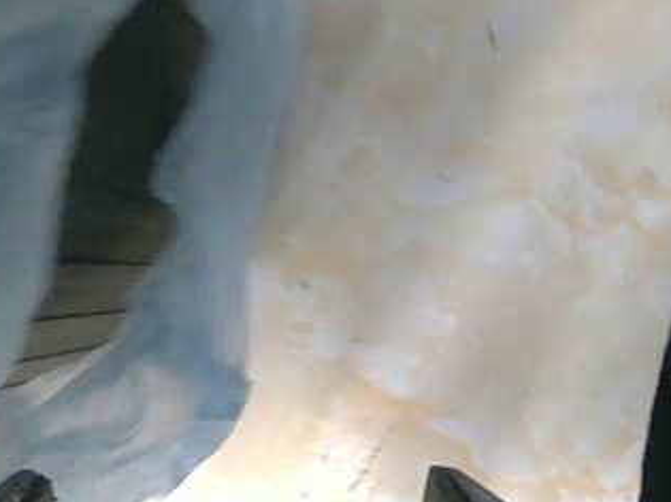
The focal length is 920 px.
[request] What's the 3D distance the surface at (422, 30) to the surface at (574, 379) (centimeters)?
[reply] 11 cm
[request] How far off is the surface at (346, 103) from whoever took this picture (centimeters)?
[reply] 27 cm
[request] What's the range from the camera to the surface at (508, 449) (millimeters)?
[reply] 254 mm
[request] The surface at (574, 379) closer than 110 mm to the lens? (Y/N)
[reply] N
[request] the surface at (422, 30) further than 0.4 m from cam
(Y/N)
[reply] N
